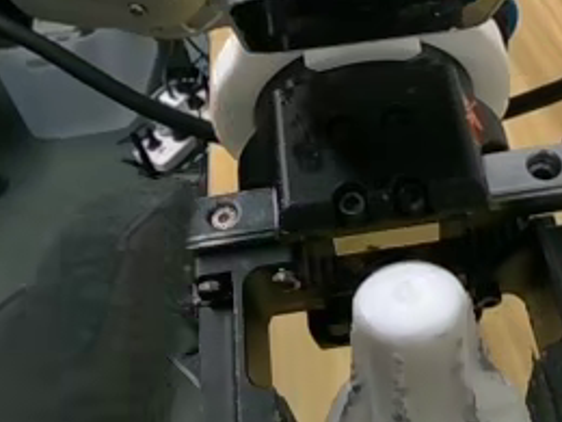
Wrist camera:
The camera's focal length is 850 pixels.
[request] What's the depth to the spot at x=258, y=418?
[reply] About 14.0 centimetres
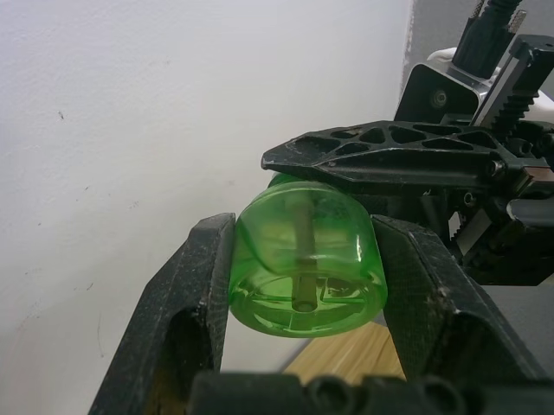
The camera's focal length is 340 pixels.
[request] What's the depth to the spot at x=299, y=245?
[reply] About 8.9 centimetres
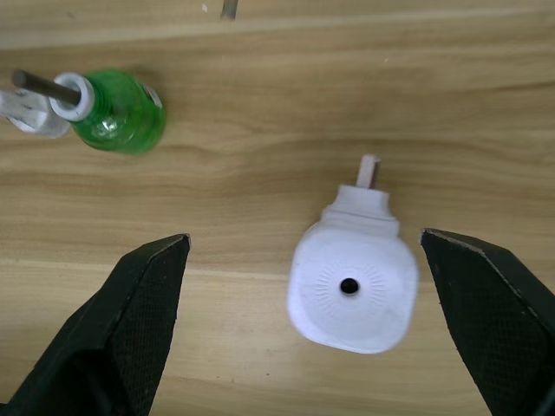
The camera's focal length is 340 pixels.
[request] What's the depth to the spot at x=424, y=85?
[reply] About 16.4 centimetres
